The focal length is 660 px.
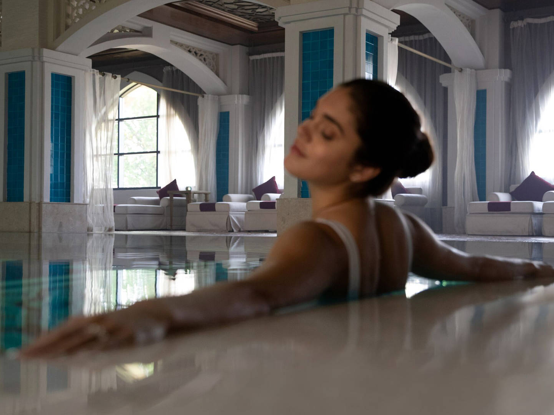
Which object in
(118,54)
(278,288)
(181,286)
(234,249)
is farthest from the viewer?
(118,54)

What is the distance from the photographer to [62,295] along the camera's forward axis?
5.08 ft

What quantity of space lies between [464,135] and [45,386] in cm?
950

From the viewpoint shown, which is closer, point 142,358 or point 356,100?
point 142,358

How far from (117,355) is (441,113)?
33.8 ft

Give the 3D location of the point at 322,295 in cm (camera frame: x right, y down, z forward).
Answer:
(9, 17, 128)

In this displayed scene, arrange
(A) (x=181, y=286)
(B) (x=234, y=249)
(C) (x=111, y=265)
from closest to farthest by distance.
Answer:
(A) (x=181, y=286) → (C) (x=111, y=265) → (B) (x=234, y=249)

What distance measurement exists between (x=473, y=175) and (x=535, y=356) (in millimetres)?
9269

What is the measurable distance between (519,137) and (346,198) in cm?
928

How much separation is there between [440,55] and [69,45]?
18.7 feet

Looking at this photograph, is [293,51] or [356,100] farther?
[293,51]

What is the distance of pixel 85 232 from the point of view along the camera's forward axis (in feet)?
29.7

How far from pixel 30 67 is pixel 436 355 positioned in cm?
877

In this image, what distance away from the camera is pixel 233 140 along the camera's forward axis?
40.0 ft

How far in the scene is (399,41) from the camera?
10896mm

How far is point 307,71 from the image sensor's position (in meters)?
6.43

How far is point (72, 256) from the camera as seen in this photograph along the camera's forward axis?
10.6 feet

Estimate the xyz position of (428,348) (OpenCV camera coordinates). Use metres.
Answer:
(0.19, 0.18, 0.82)

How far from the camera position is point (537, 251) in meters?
3.92

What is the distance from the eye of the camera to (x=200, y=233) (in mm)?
9015

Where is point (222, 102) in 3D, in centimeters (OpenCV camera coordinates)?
(-100, -195, 1224)

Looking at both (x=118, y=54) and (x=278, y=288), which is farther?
(x=118, y=54)

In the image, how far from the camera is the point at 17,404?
1.91 ft
